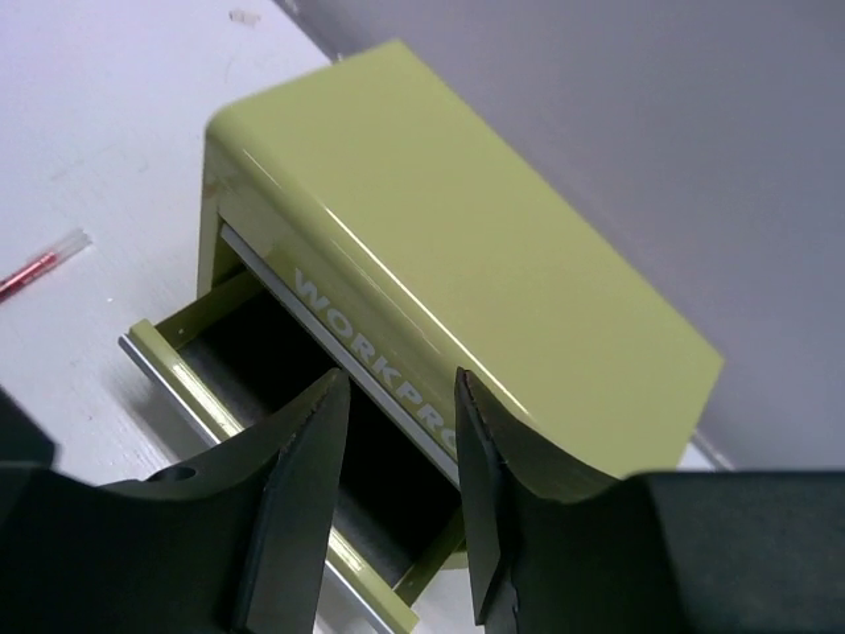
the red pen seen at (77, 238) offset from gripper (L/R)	26 centimeters to the left.
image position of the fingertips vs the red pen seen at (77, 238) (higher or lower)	Lower.
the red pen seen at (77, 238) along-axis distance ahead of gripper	22 centimeters.
